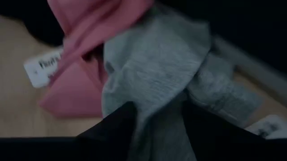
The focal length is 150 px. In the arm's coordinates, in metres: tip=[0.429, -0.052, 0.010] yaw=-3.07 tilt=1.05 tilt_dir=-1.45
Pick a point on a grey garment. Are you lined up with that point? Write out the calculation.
Grey garment: at (157, 76)
Going straight down, the gripper lands at: (158, 105)
Offset right in the picture ≈ 0.000 m
Offset up in the picture ≈ 0.017 m
Picture right, in the arm's axes = (cos(yaw), sin(yaw)) = (cos(-3.07), sin(-3.07)) = (-0.997, -0.072)
Picture up, in the arm's axes = (-sin(yaw), cos(yaw)) = (0.072, -0.997)
Move = offset right * picture right + offset up * picture up = 0.000 * (-0.997, -0.072) + 0.017 * (0.072, -0.997) = (0.001, -0.017) m
Target = tip + move = (0.429, -0.052) + (0.001, -0.017) = (0.430, -0.069) m
Length of the move = sqrt(0.001^2 + (-0.017)^2) = 0.017 m
Lined up (within 0.02 m)? 0.017 < 0.02, so yes
